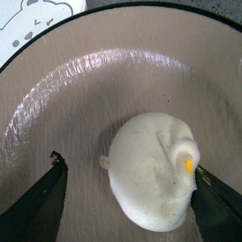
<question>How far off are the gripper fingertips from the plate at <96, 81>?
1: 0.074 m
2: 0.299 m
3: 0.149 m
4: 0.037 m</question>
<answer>1</answer>
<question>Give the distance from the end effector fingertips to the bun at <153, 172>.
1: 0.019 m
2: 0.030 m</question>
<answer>1</answer>
